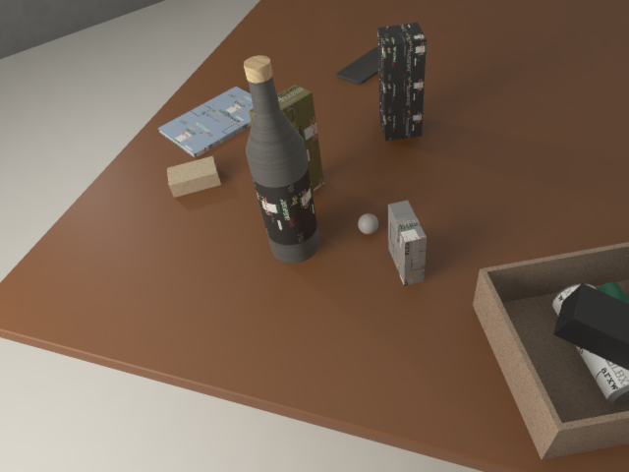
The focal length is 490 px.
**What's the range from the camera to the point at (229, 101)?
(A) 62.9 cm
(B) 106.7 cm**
B

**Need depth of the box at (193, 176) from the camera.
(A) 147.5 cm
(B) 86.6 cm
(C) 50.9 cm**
B

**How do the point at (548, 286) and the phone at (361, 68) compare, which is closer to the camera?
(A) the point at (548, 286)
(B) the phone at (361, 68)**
A

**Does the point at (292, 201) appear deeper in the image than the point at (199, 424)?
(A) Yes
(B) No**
B

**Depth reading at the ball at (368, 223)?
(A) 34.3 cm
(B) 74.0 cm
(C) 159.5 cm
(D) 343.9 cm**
B

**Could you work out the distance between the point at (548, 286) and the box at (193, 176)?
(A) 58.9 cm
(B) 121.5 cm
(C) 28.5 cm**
A

